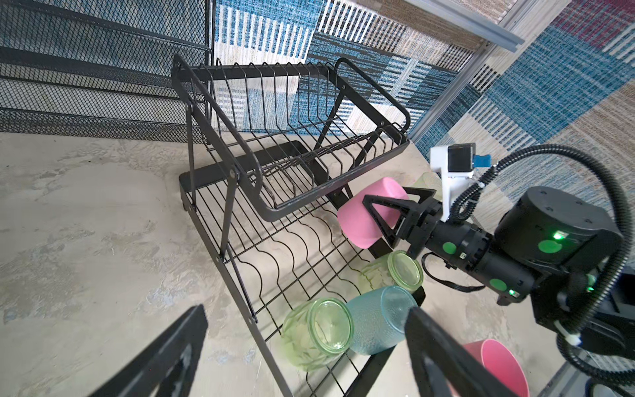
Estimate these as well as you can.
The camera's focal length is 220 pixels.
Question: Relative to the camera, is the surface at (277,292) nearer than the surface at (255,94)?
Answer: Yes.

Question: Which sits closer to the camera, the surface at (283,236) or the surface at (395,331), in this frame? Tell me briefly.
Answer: Looks like the surface at (395,331).

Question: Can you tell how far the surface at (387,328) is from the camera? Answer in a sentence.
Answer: It's about 28.4 centimetres away.

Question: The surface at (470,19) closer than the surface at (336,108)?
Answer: No.

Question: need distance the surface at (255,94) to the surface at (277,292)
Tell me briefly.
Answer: 43.6 centimetres or so.

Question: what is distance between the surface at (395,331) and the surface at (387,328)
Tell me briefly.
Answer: Around 1.0 centimetres.

